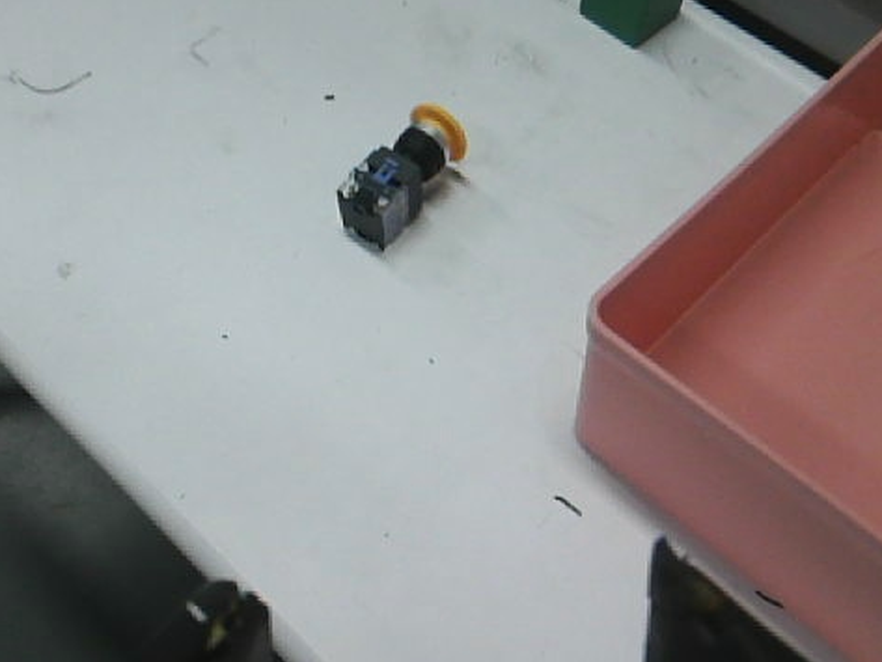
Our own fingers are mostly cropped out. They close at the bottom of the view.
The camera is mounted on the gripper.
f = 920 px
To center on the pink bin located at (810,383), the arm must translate right.
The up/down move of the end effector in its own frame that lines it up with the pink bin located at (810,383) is 9.0 cm down.
